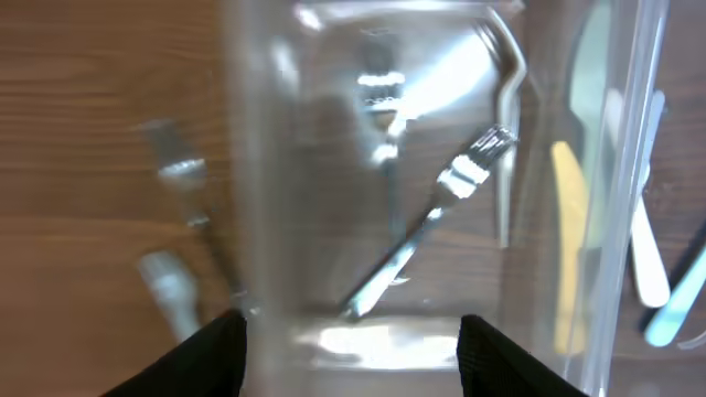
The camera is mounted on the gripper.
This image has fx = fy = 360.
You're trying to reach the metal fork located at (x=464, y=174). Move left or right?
Right.

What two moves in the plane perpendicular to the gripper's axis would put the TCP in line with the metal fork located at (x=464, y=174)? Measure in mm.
Right: 84 millimeters, then down: 31 millimeters.

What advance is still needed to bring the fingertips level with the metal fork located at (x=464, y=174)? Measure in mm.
183 millimeters.

